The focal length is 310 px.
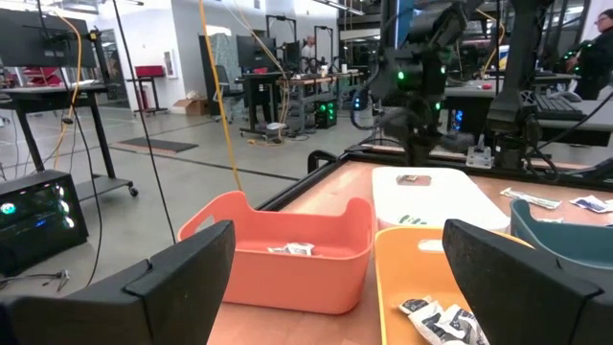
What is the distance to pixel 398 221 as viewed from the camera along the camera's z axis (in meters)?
0.332

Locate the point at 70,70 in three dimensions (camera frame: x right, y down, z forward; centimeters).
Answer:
(-169.1, -74.3, 217.1)

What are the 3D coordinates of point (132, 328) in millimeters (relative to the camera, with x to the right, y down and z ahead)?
(-32, 28, 56)

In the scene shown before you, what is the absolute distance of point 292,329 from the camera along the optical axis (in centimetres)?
29.0

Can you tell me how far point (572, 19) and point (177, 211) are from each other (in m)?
3.996

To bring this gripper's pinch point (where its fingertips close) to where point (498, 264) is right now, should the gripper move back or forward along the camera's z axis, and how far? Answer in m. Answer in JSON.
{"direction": "back", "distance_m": 0.030}

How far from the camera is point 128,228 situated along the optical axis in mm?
1931

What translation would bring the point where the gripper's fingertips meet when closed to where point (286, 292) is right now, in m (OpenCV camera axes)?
(-0.031, 0.093, 0.185)

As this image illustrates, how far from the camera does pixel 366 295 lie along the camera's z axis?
326 mm

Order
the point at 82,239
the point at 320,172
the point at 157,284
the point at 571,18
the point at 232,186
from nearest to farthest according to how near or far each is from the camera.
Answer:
the point at 157,284 → the point at 320,172 → the point at 82,239 → the point at 232,186 → the point at 571,18

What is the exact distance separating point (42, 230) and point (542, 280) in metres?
2.209

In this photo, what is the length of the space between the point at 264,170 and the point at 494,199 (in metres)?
2.305

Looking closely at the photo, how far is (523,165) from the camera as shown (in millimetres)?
646

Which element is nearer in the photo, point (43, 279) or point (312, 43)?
point (43, 279)

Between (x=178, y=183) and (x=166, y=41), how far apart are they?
10.180 feet

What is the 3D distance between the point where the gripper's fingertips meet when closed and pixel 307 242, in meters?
0.317

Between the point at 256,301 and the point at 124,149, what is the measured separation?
12.963 feet

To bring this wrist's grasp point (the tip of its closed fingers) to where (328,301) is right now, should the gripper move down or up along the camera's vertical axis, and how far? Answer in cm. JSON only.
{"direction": "down", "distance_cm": 9.9}

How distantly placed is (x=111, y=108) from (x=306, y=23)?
3366 mm

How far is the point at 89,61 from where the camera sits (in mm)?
2008

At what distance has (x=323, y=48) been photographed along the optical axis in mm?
4618

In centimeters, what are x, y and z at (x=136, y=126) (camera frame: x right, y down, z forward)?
(-250.5, -70.2, 447.0)

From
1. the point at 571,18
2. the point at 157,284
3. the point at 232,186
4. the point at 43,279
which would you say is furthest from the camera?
the point at 571,18

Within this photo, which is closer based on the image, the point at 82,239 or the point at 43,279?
the point at 43,279

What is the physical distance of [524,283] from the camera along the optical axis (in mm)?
71

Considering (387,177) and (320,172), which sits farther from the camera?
(320,172)

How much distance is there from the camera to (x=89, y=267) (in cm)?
158.9
